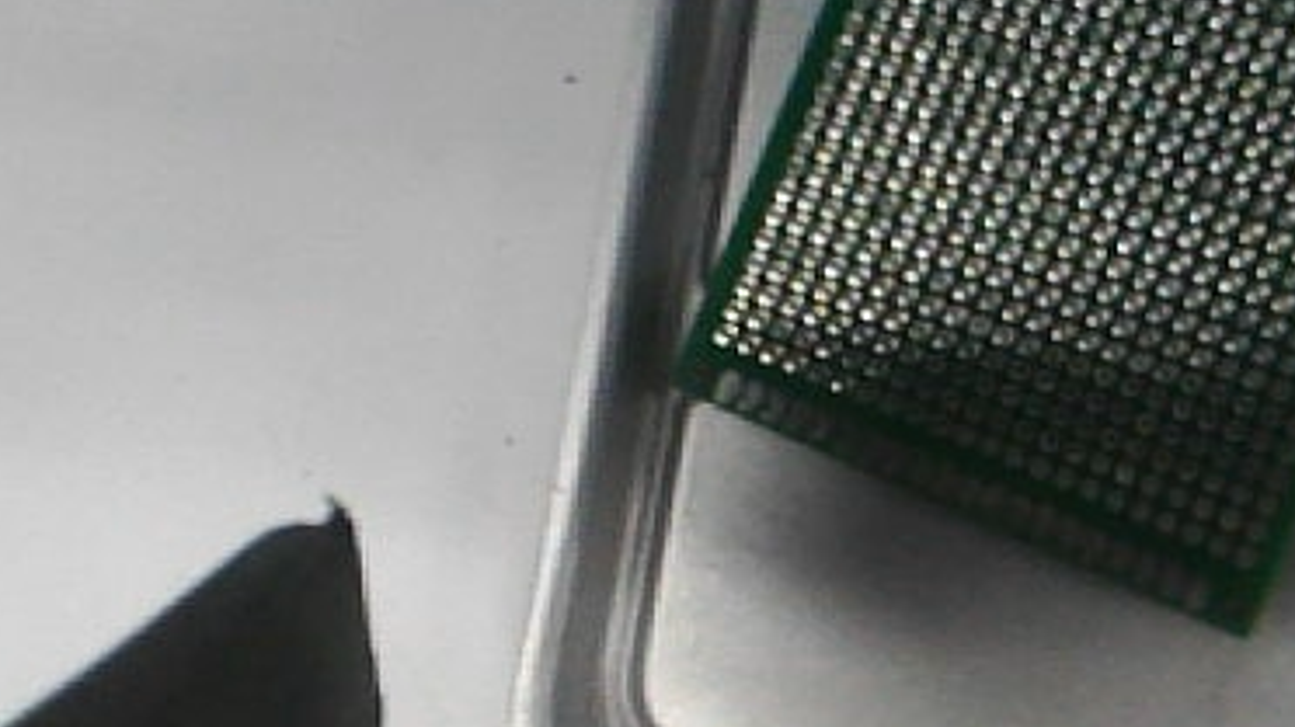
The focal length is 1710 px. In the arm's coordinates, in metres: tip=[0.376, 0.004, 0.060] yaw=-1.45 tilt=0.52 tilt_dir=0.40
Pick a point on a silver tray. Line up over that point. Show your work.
Silver tray: pixel (826, 714)
Where the gripper would land: (1001, 563)
Error right in the image ≈ -0.018 m
Error up in the image ≈ -0.014 m
Image right, in the arm's axes = (cos(yaw), sin(yaw)) = (cos(-1.45), sin(-1.45)) = (0.121, -0.993)
Image up, in the arm's axes = (-sin(yaw), cos(yaw)) = (0.993, 0.121)
Move = error right × image right + error up × image up = -0.018 × (0.121, -0.993) + (-0.014) × (0.993, 0.121) = (-0.016, 0.016) m
Target = tip + move = (0.376, 0.004) + (-0.016, 0.016) = (0.360, 0.020) m
Distance to move = √((-0.016)² + 0.016²) = 0.023 m
Lined up before moving (within 0.02 m)? 0.023 ≥ 0.02, so no
